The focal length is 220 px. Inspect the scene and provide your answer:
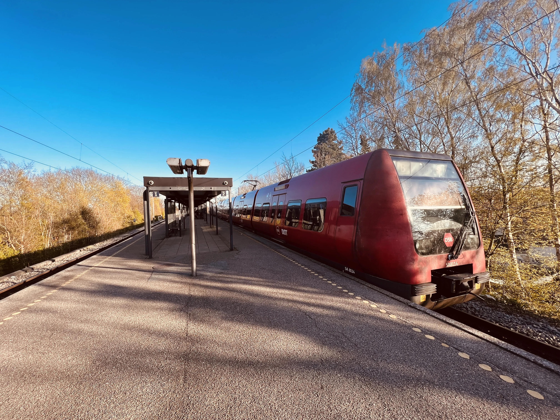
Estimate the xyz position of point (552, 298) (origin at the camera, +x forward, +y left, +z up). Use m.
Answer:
(5.86, -7.33, -2.37)

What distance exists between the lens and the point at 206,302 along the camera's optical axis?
418 cm

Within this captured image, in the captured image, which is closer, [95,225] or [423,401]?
[423,401]

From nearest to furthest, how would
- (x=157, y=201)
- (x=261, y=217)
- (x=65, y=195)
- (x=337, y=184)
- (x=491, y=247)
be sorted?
(x=337, y=184) → (x=491, y=247) → (x=261, y=217) → (x=65, y=195) → (x=157, y=201)

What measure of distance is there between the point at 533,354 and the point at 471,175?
23.3ft

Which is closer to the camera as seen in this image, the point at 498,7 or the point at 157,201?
the point at 498,7

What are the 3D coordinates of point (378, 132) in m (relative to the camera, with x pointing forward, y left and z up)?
(16.02, -7.23, 5.67)

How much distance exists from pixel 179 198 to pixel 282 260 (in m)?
11.1

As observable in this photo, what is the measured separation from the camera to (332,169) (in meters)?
6.11

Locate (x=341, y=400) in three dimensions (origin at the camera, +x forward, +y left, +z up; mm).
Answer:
(1978, -558, -1732)

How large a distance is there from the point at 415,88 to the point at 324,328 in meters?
13.5

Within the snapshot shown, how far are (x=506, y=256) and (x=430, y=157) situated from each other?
4.86m

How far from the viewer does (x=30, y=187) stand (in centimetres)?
1398

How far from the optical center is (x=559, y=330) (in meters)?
4.89

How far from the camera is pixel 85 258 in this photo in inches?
343

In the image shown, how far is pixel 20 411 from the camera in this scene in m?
1.91

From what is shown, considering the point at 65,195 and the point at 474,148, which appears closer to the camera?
the point at 474,148

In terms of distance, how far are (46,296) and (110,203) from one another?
25.9 m

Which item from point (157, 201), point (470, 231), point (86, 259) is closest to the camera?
point (470, 231)

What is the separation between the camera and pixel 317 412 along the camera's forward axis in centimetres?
186

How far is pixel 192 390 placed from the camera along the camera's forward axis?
83.0 inches

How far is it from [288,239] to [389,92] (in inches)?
524

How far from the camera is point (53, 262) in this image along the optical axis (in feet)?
26.2
